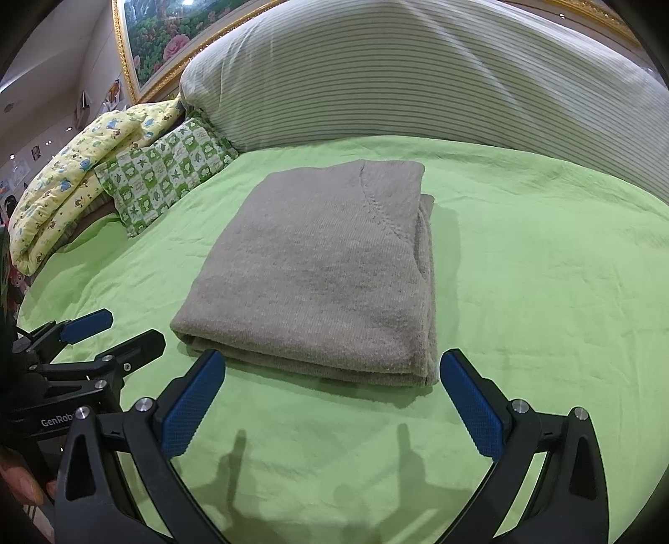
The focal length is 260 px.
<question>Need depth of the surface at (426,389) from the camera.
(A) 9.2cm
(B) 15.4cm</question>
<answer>(B)</answer>
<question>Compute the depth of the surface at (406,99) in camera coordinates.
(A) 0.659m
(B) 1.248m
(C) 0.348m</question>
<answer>(C)</answer>
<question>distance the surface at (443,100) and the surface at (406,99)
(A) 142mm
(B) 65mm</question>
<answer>(B)</answer>
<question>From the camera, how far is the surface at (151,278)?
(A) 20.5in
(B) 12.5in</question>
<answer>(B)</answer>
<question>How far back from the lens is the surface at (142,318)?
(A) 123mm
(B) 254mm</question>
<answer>(B)</answer>
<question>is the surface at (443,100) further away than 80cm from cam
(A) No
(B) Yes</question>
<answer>(A)</answer>
